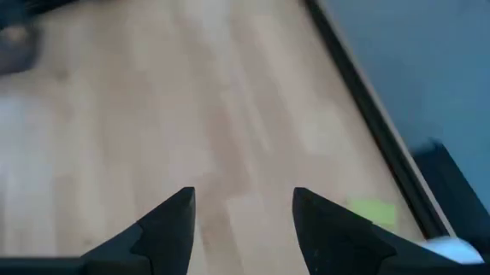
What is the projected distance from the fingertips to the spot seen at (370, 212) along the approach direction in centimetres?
23.6 cm
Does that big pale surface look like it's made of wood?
Yes, it has the light brown, streaky look of wood.
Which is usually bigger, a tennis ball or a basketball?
A basketball
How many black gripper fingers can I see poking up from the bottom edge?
Two
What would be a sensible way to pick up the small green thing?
Gently, by its opposite sides
